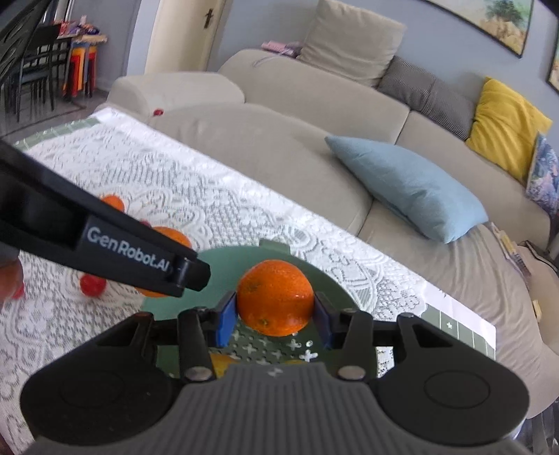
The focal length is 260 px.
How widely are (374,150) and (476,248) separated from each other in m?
0.425

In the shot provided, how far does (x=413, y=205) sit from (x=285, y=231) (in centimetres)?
33.4

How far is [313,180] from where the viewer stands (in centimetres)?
62.5

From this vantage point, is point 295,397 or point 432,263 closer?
point 295,397

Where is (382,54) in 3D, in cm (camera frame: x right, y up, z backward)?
(50.8, 85.9, -95.1)

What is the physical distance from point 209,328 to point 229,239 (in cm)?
29.4

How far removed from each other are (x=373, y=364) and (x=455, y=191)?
695 mm

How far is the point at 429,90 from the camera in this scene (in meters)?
0.907

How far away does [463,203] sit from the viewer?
0.556 metres

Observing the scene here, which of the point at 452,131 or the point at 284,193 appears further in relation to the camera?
the point at 452,131

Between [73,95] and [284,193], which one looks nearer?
[284,193]

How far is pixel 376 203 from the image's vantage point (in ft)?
2.190

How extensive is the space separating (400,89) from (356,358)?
126.9cm

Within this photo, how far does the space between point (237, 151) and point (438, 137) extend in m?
0.898

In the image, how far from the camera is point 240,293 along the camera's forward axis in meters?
0.132

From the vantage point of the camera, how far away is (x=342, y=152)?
69.2 cm

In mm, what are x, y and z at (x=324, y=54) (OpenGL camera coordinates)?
(236, 881, -1043)

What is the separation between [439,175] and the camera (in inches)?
23.42

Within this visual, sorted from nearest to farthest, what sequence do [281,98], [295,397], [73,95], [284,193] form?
[295,397] → [284,193] → [281,98] → [73,95]

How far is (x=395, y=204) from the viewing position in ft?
1.977

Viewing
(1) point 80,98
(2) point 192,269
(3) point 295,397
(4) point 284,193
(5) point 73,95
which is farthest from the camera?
(1) point 80,98

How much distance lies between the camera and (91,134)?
52.1 cm

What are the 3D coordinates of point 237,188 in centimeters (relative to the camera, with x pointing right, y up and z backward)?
(-7.4, 9.0, -49.5)
